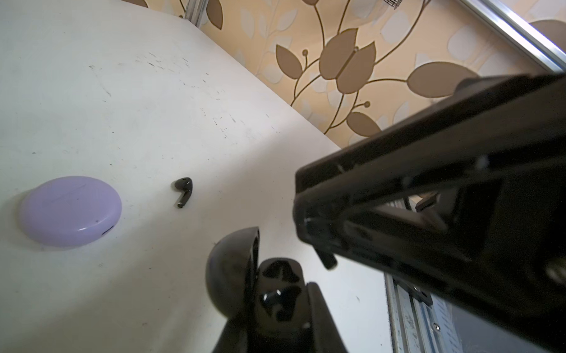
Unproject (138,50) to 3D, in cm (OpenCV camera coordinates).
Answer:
(-24.7, -20.2, 35.0)

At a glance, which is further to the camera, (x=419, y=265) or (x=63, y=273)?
(x=63, y=273)

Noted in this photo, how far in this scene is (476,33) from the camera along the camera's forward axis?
0.487m

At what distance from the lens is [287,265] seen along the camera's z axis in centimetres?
8.6

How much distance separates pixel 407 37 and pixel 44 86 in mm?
687

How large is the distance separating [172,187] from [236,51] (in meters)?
0.613

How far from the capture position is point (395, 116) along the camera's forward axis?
60.4 centimetres

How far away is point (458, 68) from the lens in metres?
0.520

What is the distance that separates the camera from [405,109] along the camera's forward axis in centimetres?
59.0

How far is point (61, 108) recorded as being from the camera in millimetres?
200

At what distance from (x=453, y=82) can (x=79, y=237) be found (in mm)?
739

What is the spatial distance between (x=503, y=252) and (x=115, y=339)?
18.7 cm

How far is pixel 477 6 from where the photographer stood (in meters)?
0.451

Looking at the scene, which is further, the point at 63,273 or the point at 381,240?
the point at 63,273

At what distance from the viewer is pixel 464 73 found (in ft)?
1.703

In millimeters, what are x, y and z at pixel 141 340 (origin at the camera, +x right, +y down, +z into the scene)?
(-87, 95, 127)

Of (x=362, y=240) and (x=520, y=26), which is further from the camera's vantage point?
(x=520, y=26)
